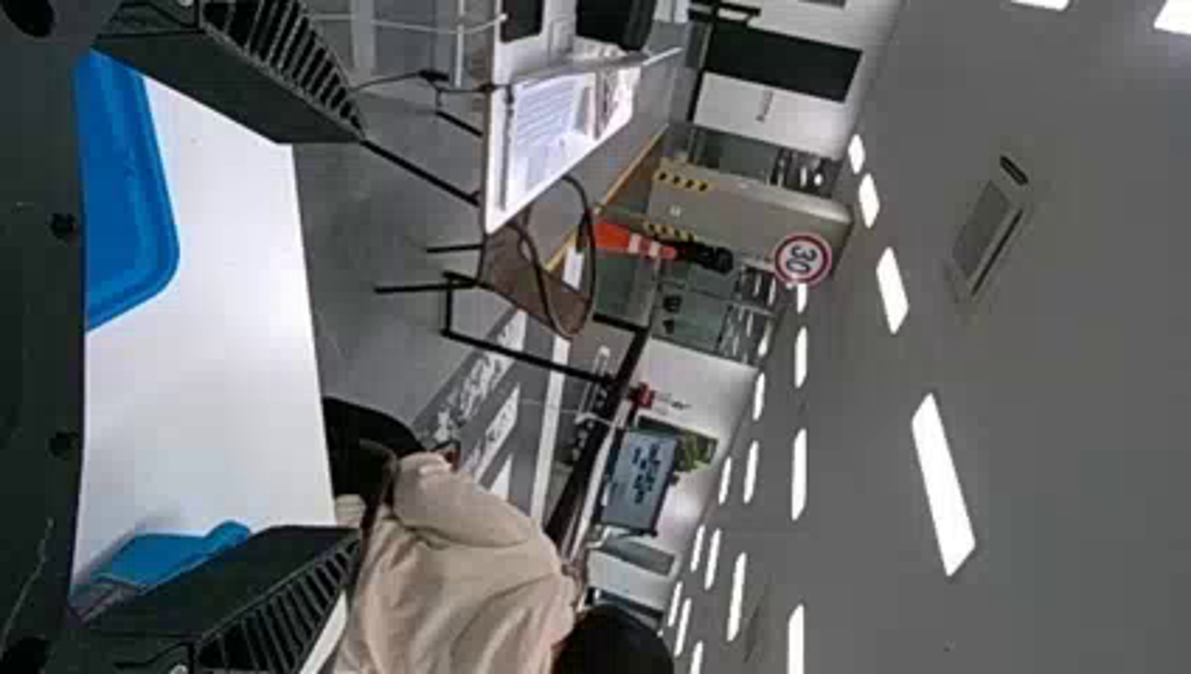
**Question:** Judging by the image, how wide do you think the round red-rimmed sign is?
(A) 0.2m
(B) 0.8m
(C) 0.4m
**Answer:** (C) 0.4m

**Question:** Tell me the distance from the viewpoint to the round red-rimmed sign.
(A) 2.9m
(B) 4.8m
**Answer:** (B) 4.8m

